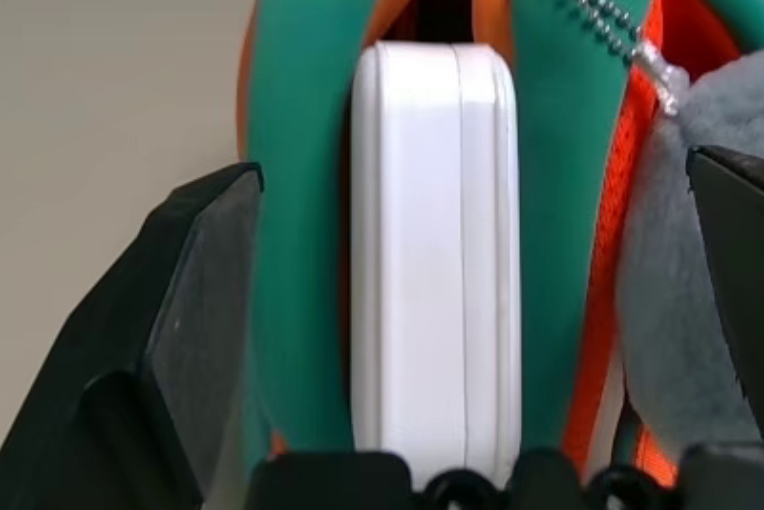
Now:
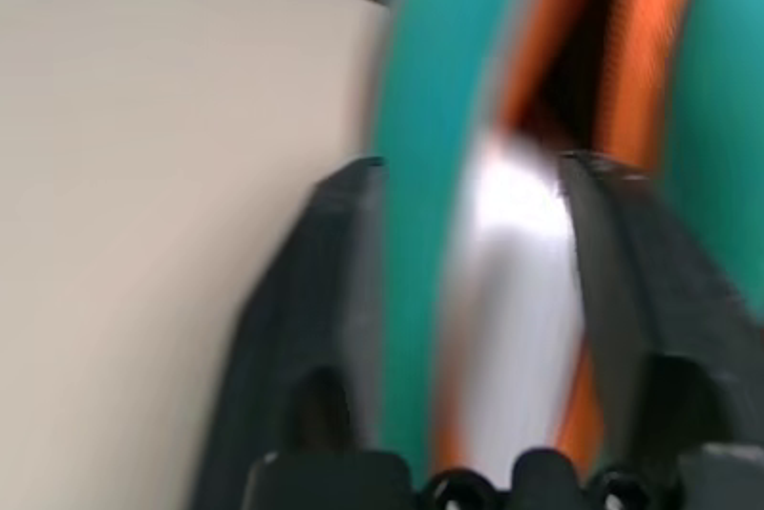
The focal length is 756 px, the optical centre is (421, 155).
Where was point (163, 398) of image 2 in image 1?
hidden
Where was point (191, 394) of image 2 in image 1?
hidden
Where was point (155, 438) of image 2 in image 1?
hidden
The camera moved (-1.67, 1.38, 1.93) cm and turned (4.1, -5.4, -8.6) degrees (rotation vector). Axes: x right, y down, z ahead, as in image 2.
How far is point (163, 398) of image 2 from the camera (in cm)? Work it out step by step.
In image 1: hidden, so can't triangulate
Depth by eye ≈ 29.1 cm
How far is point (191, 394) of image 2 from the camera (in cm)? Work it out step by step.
In image 1: hidden, so can't triangulate
Depth by eye ≈ 29.6 cm
